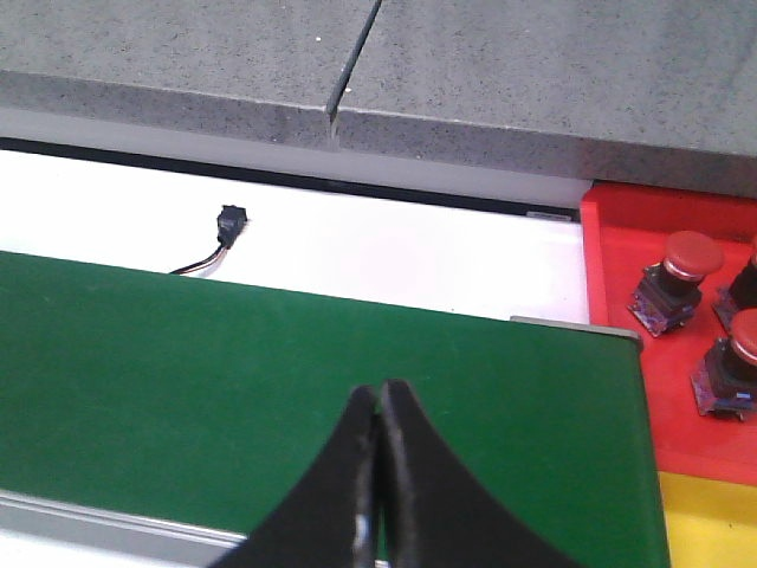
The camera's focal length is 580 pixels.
<question>Taking min over x of the image's centre point and the red tray located at (629, 219), which would be picked, the centre or the object?
A) the object
B) the centre</question>
<answer>B</answer>
<question>Which side should I shove the small black connector located at (232, 219) from, left or right, so it slides out of the frame across the closer side edge?
A) left
B) right</question>
<answer>B</answer>
